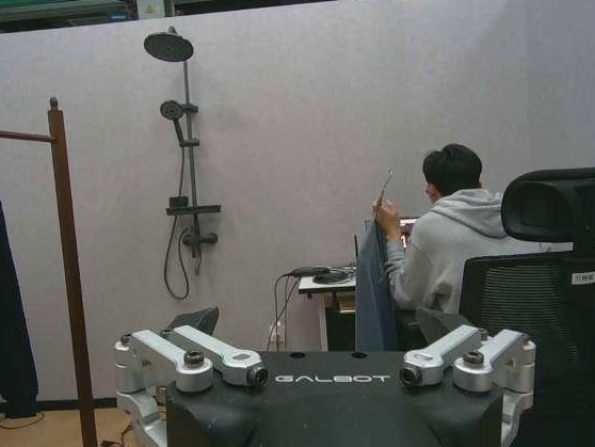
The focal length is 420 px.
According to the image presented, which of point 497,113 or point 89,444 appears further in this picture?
point 497,113

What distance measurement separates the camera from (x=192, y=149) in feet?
7.358

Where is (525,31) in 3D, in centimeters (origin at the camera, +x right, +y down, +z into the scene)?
(118.2, -99.8, 214.2)

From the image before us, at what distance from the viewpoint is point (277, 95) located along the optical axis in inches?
88.62

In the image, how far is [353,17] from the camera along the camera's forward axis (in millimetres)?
2202

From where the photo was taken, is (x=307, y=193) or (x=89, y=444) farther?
(x=307, y=193)

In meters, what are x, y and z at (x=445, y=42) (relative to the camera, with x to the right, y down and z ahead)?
(0.777, -0.954, 2.177)

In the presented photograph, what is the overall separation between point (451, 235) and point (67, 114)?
85.17 inches

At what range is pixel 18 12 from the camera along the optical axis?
382.2cm

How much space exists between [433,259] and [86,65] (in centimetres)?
214.6

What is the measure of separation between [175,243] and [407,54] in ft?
5.313

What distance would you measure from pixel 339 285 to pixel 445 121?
109.0 cm

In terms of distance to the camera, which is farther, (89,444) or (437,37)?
(437,37)

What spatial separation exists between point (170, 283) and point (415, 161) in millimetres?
1501

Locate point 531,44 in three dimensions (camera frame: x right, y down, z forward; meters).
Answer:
(1.183, -0.907, 2.086)

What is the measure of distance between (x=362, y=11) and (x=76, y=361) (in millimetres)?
2113

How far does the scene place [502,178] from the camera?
218.8cm

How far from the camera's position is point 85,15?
13.184 ft

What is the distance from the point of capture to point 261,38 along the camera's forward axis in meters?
2.240

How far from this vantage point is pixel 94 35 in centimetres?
230.1

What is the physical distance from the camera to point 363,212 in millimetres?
2246
